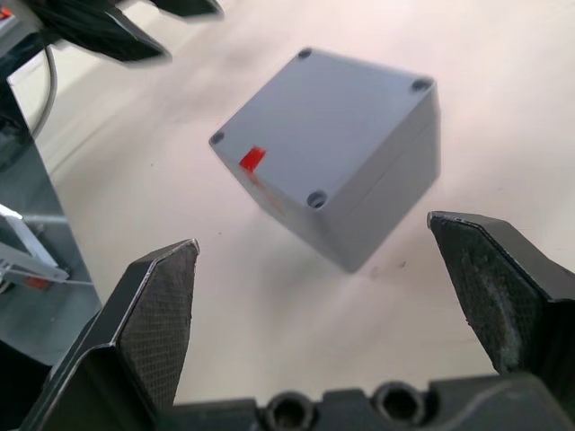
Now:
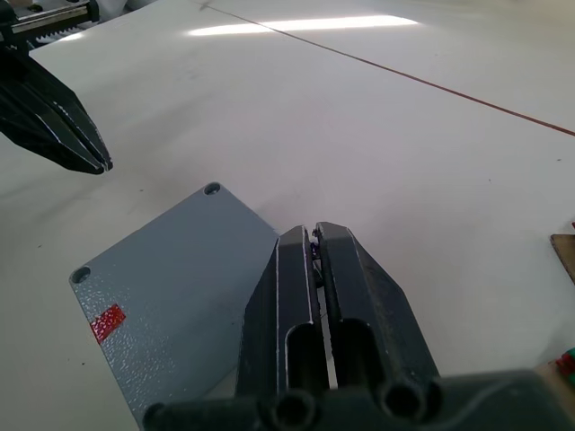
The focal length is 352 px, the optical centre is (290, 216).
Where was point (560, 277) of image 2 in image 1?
out of view
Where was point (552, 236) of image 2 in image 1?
out of view
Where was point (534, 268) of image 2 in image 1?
out of view
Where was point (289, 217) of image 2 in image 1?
hidden
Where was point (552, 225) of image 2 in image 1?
out of view
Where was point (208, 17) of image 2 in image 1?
out of view
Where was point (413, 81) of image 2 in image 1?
out of view
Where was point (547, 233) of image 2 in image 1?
out of view
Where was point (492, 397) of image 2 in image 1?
on the gripper
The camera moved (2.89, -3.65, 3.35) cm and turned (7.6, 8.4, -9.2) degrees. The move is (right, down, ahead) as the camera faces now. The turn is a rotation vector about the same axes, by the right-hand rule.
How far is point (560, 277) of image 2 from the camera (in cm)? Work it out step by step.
In image 1: out of view, so can't triangulate
Depth ≈ 16.3 cm
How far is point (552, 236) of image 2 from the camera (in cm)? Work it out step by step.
In image 1: out of view, so can't triangulate
Depth ≈ 17.5 cm
